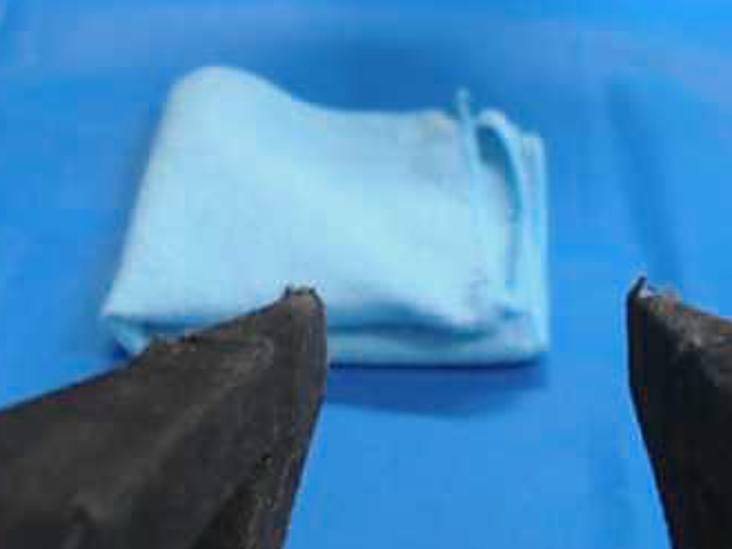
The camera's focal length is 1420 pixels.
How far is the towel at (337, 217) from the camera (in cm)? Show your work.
True size ≈ 15.2 cm
Edge pixels: (135, 208), (546, 228)
Size in the image = √((546 - 135)² + (228 - 208)²) = 411 px
Depth = focal length · true size / size in the image = 1420 · 15.2 / 411 = 52.5 cm
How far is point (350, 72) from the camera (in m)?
0.627
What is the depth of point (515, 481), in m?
0.444
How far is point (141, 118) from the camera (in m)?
0.586
